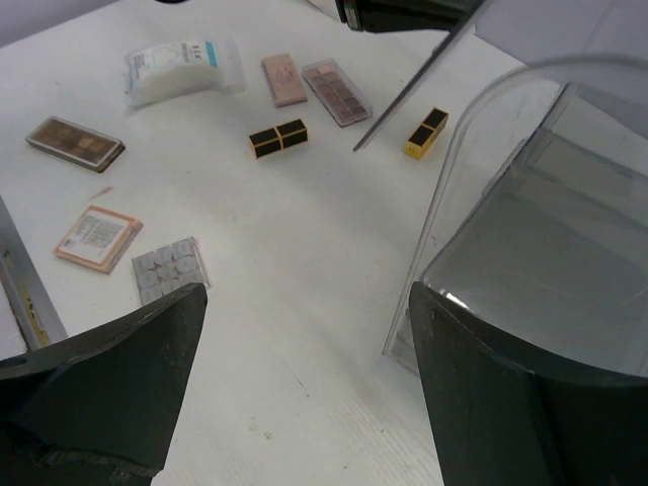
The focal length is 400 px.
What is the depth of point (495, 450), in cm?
7.7
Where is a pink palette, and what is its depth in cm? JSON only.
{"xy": [285, 80], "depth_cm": 57.4}
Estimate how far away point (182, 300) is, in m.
0.12
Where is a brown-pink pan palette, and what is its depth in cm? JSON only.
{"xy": [336, 91], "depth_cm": 56.4}
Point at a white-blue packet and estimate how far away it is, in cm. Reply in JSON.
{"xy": [183, 71], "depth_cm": 55.5}
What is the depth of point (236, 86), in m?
0.58
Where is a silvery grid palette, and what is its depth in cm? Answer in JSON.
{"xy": [170, 271], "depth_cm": 42.5}
